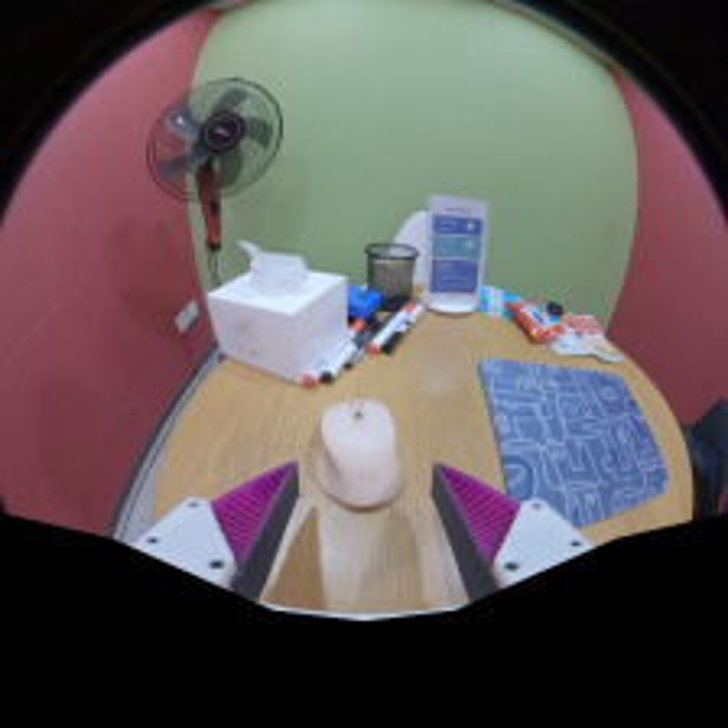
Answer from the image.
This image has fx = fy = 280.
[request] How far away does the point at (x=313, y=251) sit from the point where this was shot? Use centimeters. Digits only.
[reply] 121.8
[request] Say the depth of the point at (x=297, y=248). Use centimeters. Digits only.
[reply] 120.7
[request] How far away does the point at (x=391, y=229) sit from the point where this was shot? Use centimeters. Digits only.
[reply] 113.2
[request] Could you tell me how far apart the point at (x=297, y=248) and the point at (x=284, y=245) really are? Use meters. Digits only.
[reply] 0.065
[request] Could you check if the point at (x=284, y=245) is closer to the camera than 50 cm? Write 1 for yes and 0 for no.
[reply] 0
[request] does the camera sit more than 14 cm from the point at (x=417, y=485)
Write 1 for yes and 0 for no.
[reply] 1
